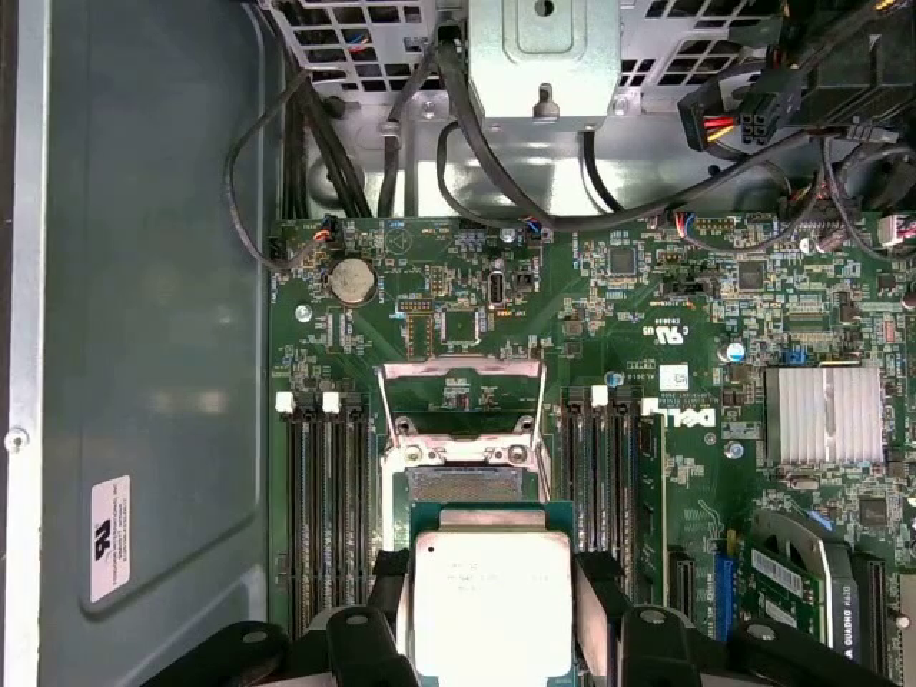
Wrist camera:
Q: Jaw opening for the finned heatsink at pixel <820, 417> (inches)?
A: 1.8
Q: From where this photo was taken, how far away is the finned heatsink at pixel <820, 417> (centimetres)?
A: 24.2
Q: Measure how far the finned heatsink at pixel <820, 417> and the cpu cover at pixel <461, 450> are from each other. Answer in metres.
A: 0.156
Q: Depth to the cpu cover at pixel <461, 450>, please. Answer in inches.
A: 9.8
